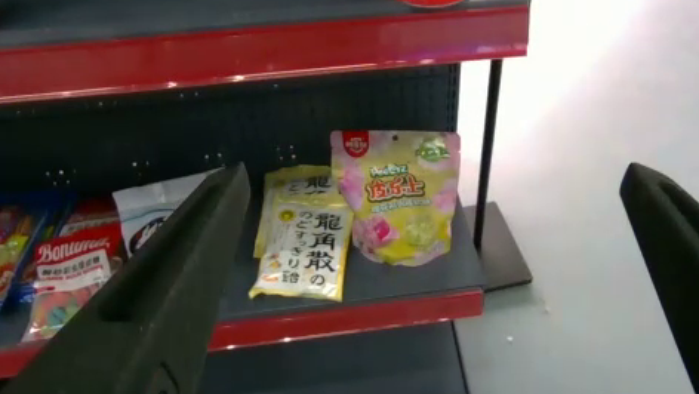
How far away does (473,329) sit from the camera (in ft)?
3.87

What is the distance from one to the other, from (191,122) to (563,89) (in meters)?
1.47

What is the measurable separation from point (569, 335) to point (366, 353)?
507 millimetres

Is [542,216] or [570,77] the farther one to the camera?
[570,77]

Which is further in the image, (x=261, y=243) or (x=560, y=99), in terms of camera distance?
(x=560, y=99)

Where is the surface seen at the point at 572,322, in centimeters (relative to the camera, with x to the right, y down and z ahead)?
(56.0, 31.6, 116.9)

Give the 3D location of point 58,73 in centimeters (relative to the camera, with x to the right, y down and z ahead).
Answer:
(-22.5, -9.6, 40.1)

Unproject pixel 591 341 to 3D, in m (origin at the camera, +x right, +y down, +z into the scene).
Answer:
(0.589, 0.353, 1.127)

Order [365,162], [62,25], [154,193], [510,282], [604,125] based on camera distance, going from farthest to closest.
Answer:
1. [604,125]
2. [510,282]
3. [154,193]
4. [365,162]
5. [62,25]

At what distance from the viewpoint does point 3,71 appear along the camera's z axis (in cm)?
40.1

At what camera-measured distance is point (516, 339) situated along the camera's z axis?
1.15 metres

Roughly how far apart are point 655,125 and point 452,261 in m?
1.35

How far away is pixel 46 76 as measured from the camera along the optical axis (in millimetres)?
402

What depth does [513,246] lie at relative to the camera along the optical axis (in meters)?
1.33

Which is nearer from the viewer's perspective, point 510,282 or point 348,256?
point 348,256

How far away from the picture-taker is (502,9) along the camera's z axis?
1.231 feet

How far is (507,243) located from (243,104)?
0.87m

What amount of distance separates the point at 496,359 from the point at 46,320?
2.942 ft

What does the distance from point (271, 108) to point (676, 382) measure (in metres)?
1.07

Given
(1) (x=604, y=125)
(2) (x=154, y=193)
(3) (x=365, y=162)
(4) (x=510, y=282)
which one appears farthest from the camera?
(1) (x=604, y=125)

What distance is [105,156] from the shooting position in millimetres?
850

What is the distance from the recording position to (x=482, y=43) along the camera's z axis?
0.39m

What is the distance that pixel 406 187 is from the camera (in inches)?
25.46
